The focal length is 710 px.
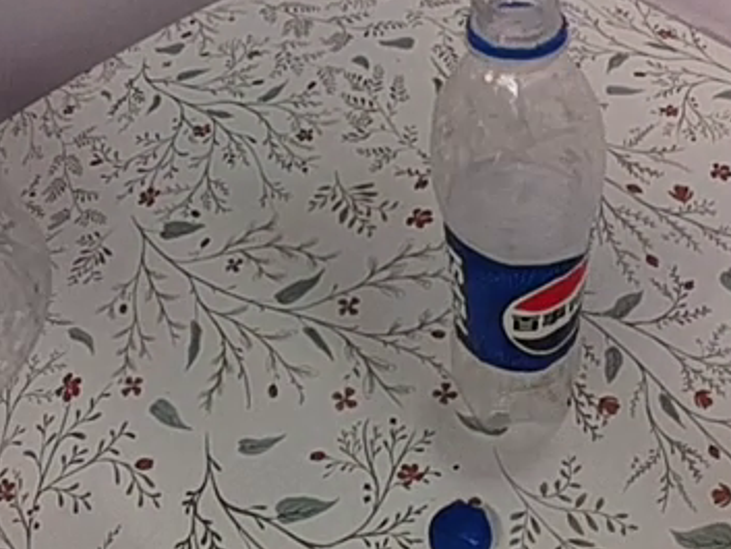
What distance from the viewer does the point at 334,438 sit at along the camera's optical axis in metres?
0.37

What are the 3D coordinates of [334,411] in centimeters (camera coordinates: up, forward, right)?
(-7.4, 37.8, -1.7)

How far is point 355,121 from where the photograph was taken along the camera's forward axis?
529mm

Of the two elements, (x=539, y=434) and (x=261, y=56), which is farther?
(x=261, y=56)

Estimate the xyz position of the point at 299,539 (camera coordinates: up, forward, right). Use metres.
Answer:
(-0.131, 0.334, -0.034)

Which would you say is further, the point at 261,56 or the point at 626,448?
the point at 261,56

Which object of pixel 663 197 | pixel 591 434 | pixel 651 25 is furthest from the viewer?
pixel 651 25

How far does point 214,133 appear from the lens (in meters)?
0.55

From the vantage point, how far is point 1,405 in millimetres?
413

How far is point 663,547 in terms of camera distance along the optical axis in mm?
300

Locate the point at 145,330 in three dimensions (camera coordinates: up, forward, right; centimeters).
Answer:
(-3.5, 43.2, -13.9)

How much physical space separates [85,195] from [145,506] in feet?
0.90

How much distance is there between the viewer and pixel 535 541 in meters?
0.32

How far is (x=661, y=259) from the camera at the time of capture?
15.94 inches

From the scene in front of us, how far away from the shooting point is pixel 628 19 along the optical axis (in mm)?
570

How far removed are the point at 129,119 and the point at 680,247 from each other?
45.2 cm

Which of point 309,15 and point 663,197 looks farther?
point 309,15

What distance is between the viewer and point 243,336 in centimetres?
41.9

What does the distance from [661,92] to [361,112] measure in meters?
0.23

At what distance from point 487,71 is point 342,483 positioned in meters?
0.23

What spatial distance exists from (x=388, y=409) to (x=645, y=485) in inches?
5.54

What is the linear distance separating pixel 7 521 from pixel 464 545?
262mm

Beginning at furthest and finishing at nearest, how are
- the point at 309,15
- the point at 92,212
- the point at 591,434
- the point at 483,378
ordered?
the point at 309,15, the point at 92,212, the point at 591,434, the point at 483,378
